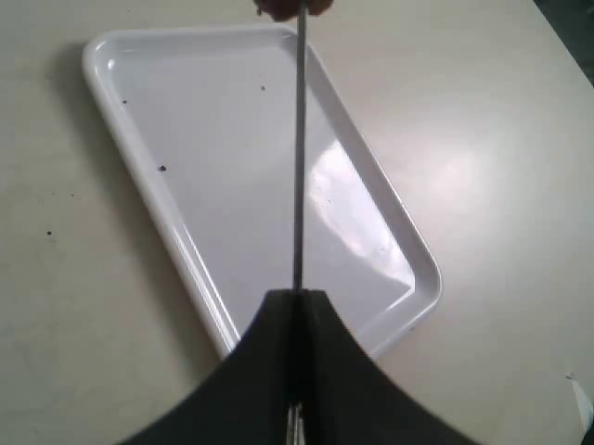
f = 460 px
[request] Ranking the spot at (495, 84) and the white tray at (187, 233) by distance from the camera, which comes out farther?
[reply] Probably the spot at (495, 84).
[request] Is the spot at (329, 18) more than 10 in from where the picture was taken?
[reply] yes
[request] Estimate how far from the lens the spot at (142, 176) is. I need it in inches.
[reply] The depth is 10.4 in.
[request] Give me the range from the camera to the spot at (159, 132). I need it in inches.
[reply] Its depth is about 11.4 in.
[request] Work out how far the spot at (364, 212) is from the camera's viewpoint. I need it in inches.
[reply] I'd estimate 14.1 in.
[request] ok so the spot at (264, 206) and the spot at (23, 120), which one is further away from the camera in this shot
[reply] It would be the spot at (264, 206).
